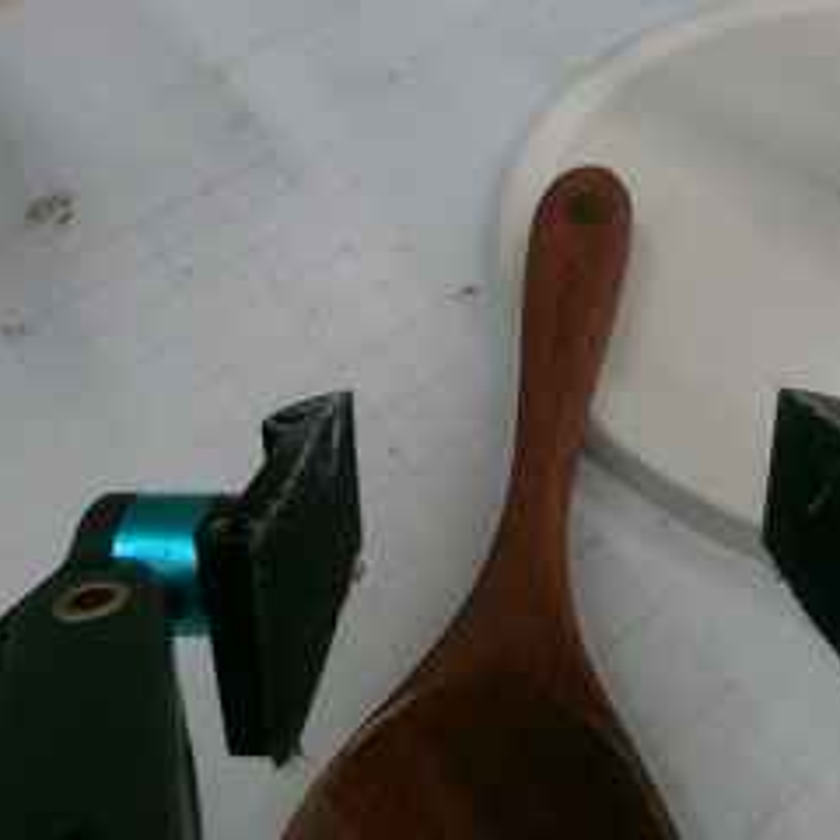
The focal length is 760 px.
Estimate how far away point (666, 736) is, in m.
0.137
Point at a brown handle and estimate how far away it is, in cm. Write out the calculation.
Location: (582, 218)
Opposite edges: (523, 347), (598, 359)
Size in pixels = √((598 − 523)² + (359 − 347)²) = 76 px
Real size ≈ 1.6 cm
Depth = focal length × real size ÷ size in pixels = 760 × 1.6 ÷ 76 = 16.0 cm
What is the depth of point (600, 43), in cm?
26.7
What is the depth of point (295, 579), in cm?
7.7
